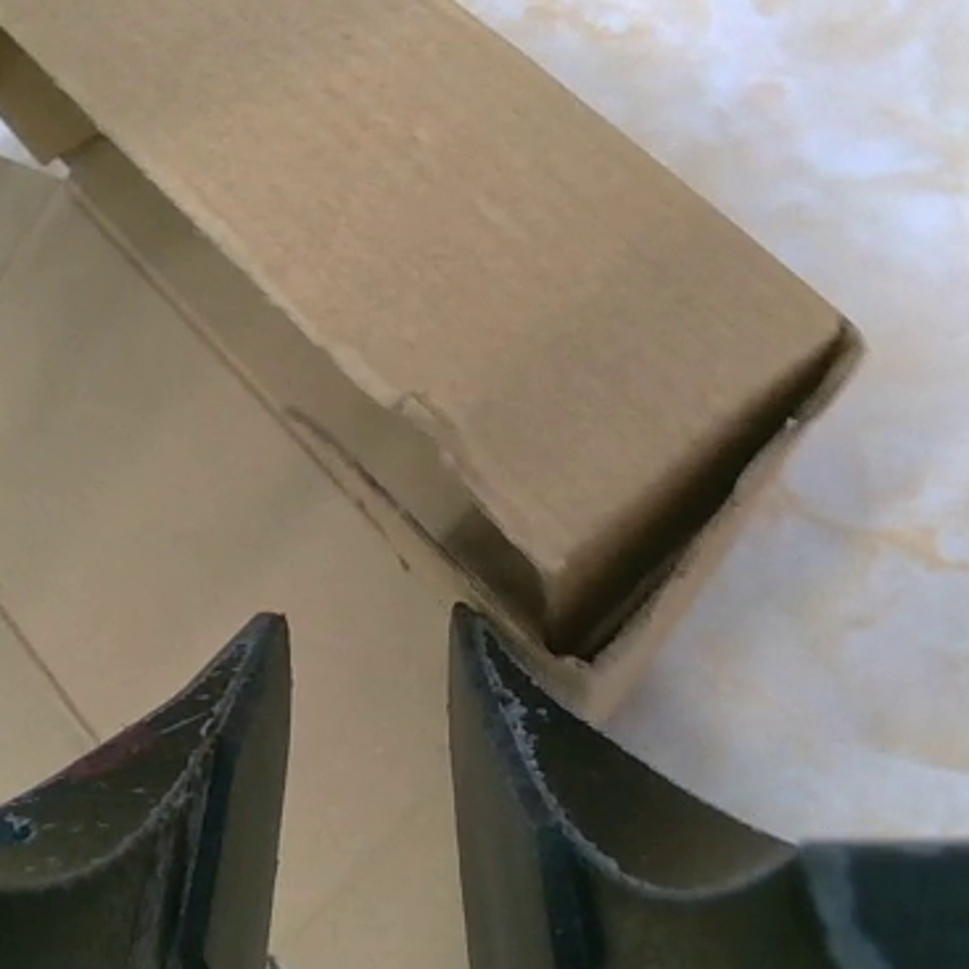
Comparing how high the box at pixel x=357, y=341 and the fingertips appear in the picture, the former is higher.
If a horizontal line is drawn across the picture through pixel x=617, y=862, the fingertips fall above it.
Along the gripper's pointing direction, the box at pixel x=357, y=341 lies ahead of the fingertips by 1.3 centimeters.
